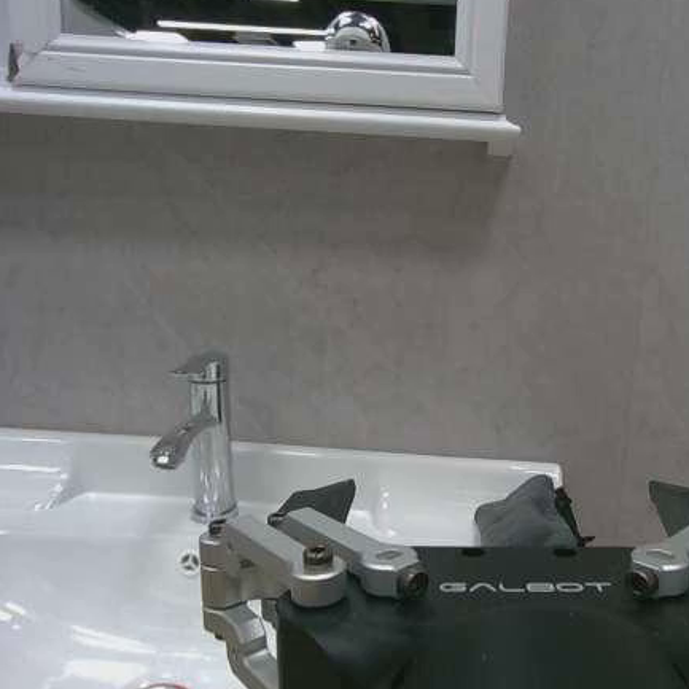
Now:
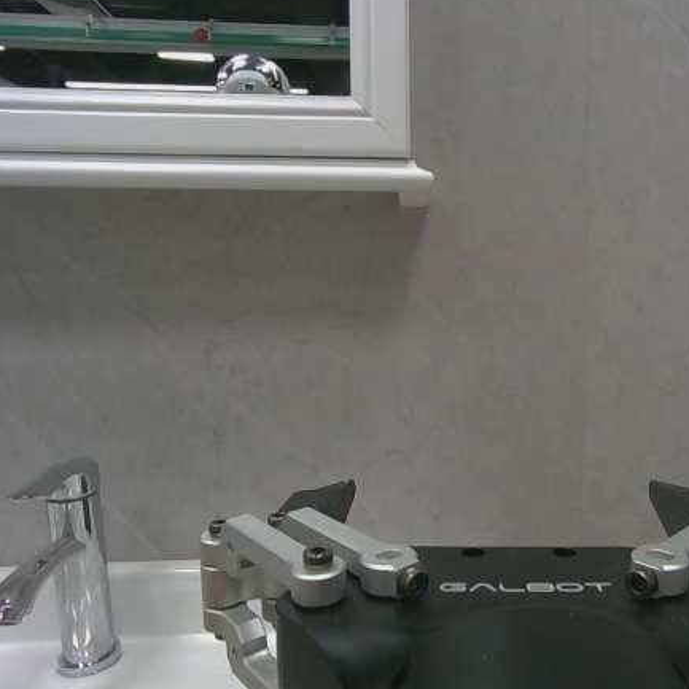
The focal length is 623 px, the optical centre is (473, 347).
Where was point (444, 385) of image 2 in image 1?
[514, 316]
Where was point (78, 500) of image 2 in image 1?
[214, 383]
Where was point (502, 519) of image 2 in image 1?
[555, 436]
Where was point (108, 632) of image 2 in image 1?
[230, 495]
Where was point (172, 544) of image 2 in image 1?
[280, 432]
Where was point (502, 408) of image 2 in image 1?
[563, 339]
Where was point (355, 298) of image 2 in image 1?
[443, 234]
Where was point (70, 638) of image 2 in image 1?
[201, 497]
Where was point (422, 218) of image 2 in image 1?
[506, 166]
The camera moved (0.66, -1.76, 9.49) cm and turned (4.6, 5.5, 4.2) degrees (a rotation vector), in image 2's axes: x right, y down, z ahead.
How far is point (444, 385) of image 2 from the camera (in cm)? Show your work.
In image 1: (514, 316)
Lens distortion: small
Corrected for the turn = (514, 316) rotated by (-4.6, -5.5, -4.2) degrees = (454, 365)
Shift in y = 365 - 385 = -20 px
Pixels from centre = 365 - 347 = 18 px
Depth = (focal length · move down - pixels from centre · move ahead) / shift = (623 · (-1.76) - 18 · 9.49) / (-20) = (-1096.48 - 170.82) / (-20) = -1267.3 / (-20) = 63.4 cm
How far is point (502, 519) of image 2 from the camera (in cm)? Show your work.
In image 1: (555, 436)
Lens distortion: small
Corrected for the turn = (555, 436) rotated by (-4.6, -5.5, -4.2) degrees = (504, 483)
Shift in y = 483 - 519 = -36 px
Pixels from centre = 483 - 347 = 136 px
Depth = (focal length · move down - pixels from centre · move ahead) / shift = (623 · (-1.76) - 136 · 9.49) / (-36) = (-1096.48 - 1290.64) / (-36) = -2387.12 / (-36) = 66.3 cm
